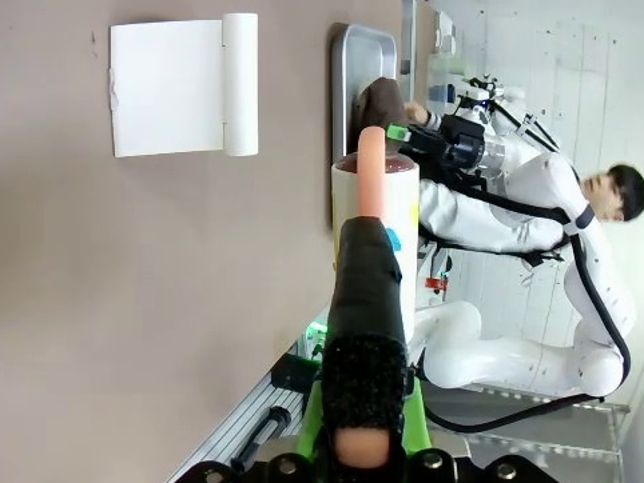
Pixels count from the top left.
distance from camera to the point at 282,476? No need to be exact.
0.09 m.

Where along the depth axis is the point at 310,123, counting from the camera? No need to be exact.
0.68 m.

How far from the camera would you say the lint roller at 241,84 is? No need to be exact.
0.34 m.

